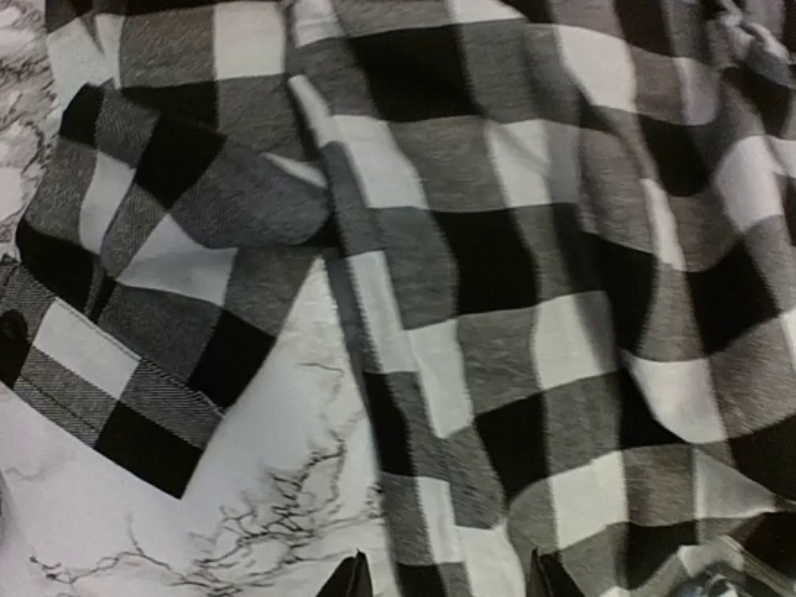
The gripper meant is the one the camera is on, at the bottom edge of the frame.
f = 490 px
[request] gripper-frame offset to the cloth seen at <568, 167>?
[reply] right 1.7 in / up 2.7 in / forward 4.6 in
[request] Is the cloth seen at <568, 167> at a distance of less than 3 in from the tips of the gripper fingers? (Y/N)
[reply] N
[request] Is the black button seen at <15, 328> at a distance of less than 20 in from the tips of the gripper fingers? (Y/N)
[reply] Y
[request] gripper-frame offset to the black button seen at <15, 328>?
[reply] left 6.3 in / up 1.1 in / forward 2.3 in
